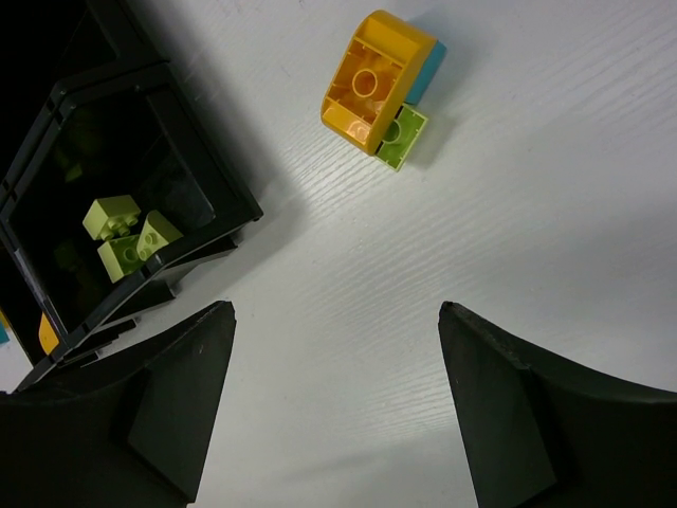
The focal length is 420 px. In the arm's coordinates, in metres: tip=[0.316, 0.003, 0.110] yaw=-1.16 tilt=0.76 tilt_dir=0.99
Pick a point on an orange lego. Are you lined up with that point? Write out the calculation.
Orange lego: pixel (384, 58)
Where the gripper would land if it went straight down: (425, 247)
Offset right in the picture ≈ -0.010 m
Offset up in the picture ≈ 0.096 m
Picture right, in the arm's axes = (cos(yaw), sin(yaw)) = (cos(-1.16), sin(-1.16)) = (0.399, -0.917)
Picture up, in the arm's axes = (-sin(yaw), cos(yaw)) = (0.917, 0.399)
Move = offset right · picture right + offset up · picture up = -0.010 · (0.399, -0.917) + 0.096 · (0.917, 0.399) = (0.084, 0.047) m
New position = tip + move = (0.316, 0.003) + (0.084, 0.047) = (0.400, 0.050) m
Length of the move = √(0.084² + 0.047²) = 0.096 m
Lined up (within 0.02 m)? 0.096 ≥ 0.02, so no
